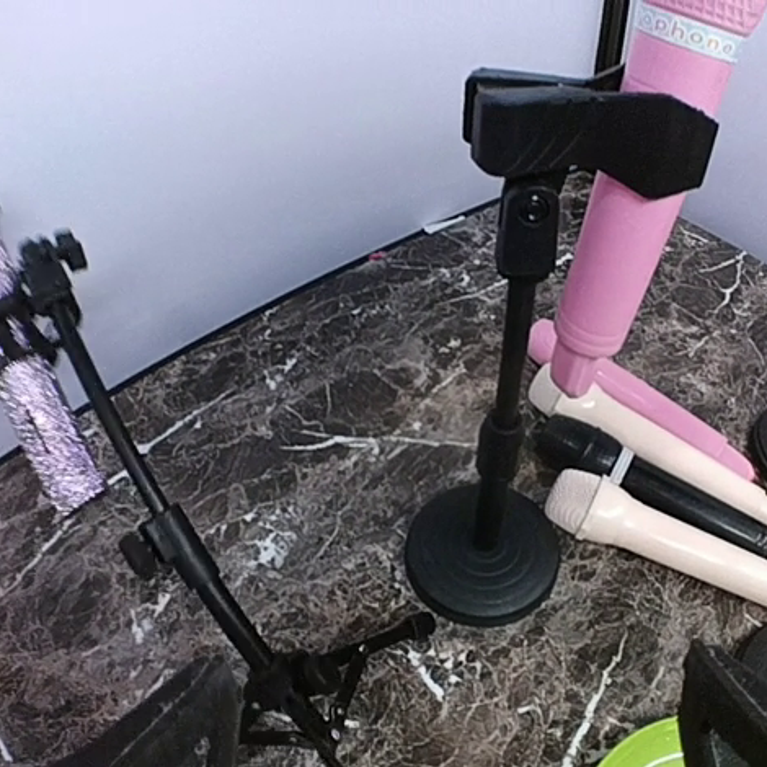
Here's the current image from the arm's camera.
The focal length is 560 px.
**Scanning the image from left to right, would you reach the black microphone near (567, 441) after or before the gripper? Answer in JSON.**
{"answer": "after"}

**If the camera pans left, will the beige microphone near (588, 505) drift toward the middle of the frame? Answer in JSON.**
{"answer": "no"}

